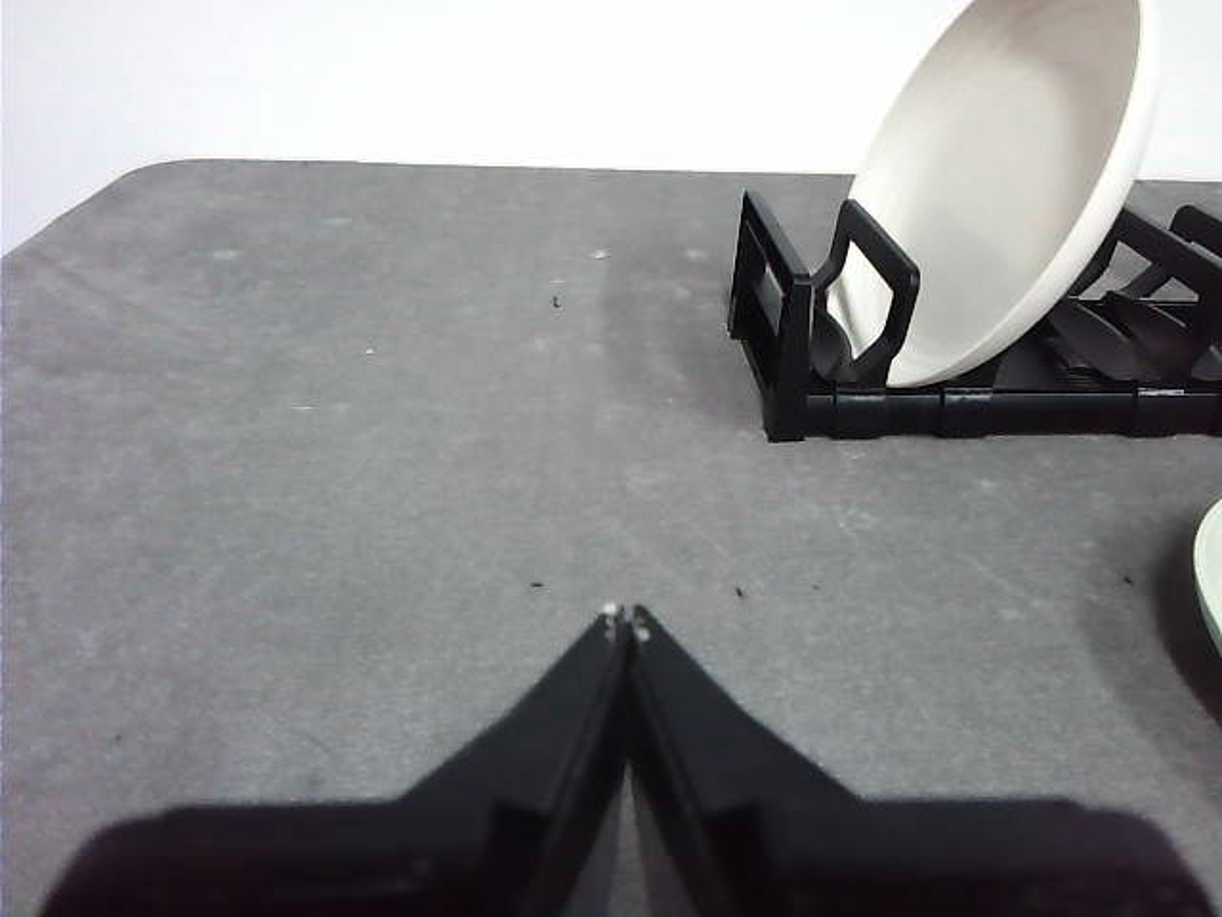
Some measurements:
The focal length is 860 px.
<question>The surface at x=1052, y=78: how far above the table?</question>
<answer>~145 millimeters</answer>
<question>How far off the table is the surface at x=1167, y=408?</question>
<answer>~16 millimeters</answer>
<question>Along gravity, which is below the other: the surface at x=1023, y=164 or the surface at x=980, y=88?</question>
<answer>The surface at x=1023, y=164</answer>
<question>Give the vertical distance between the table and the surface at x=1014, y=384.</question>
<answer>~19 millimeters</answer>
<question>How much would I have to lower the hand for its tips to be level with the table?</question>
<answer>~122 millimeters</answer>
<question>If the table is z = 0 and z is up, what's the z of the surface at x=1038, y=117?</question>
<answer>~129 millimeters</answer>
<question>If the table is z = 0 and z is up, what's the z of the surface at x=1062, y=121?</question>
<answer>~132 millimeters</answer>
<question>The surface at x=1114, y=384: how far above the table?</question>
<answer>~24 millimeters</answer>
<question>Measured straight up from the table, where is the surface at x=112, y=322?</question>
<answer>~0 millimeters</answer>
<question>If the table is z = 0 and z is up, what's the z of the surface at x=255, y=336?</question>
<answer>~0 millimeters</answer>
